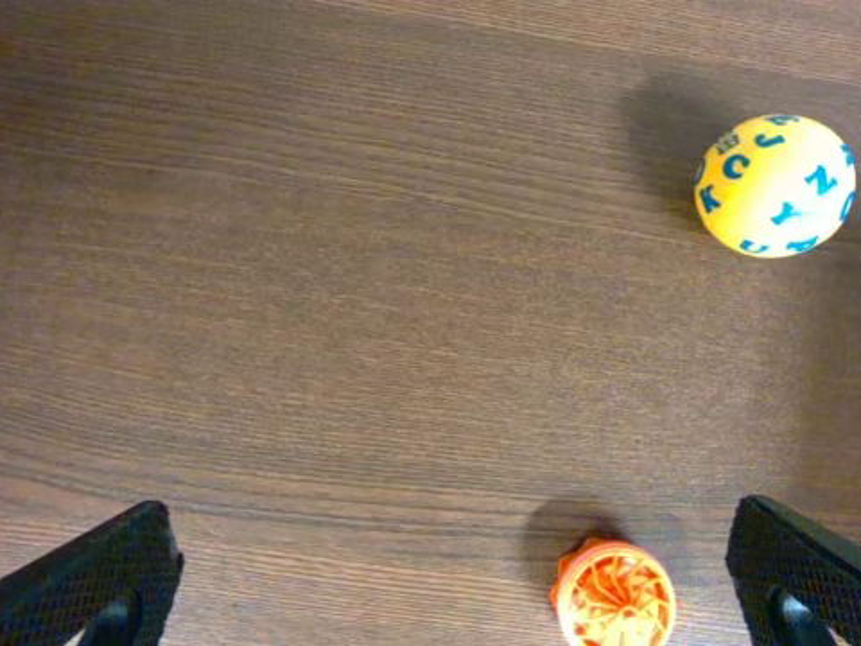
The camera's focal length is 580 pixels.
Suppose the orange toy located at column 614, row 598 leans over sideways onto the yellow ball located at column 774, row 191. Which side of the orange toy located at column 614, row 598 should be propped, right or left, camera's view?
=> Right.
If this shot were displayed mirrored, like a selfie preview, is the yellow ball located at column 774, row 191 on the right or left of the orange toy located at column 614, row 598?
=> Left.
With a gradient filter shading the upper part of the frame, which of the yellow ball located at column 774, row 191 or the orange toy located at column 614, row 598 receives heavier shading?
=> The yellow ball.
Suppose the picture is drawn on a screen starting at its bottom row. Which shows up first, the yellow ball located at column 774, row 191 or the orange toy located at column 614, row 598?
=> The orange toy.
